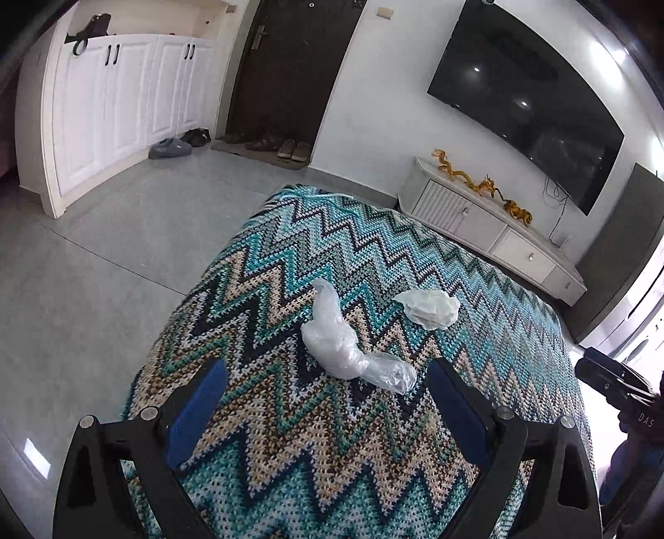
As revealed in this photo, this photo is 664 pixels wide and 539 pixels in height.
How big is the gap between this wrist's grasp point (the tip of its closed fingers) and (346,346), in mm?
37

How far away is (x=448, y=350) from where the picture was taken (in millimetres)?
234

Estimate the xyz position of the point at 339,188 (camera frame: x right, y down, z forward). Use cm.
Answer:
(7.6, -64.9, 155.5)

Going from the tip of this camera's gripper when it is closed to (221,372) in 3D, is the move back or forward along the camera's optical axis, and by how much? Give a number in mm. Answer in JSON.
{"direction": "back", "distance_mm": 29}

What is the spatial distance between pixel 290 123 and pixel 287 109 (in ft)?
0.441

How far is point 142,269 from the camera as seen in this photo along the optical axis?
0.740 meters

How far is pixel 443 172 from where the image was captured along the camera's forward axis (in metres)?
1.240

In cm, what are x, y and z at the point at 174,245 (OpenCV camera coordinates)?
(-60.5, -17.2, 86.7)

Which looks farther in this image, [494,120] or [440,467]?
[494,120]

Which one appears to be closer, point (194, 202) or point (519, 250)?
point (194, 202)

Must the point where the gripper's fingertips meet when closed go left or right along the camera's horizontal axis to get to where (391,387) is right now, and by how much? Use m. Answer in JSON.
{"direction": "right", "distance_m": 0.046}

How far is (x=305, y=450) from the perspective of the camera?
0.451ft

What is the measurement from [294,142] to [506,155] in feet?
5.277

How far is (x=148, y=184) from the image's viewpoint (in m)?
1.100

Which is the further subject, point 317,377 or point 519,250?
point 519,250

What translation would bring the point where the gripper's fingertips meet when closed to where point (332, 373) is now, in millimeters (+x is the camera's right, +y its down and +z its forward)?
(4, 24, 41)

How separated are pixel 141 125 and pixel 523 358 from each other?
203.5cm

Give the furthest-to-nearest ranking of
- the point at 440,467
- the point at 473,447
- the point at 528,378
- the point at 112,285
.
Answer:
1. the point at 112,285
2. the point at 528,378
3. the point at 440,467
4. the point at 473,447

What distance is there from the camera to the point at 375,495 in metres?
0.125

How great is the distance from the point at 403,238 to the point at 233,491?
1.171 feet

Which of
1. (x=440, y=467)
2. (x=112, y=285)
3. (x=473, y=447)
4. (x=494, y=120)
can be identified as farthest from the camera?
(x=494, y=120)

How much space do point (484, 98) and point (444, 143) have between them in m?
0.409

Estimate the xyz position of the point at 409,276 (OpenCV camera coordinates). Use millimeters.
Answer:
(100, -15, 300)

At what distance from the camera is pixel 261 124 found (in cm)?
186.2

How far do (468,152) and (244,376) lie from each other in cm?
165.9

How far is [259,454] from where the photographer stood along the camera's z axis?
0.417ft

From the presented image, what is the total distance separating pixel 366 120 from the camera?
1.249 m
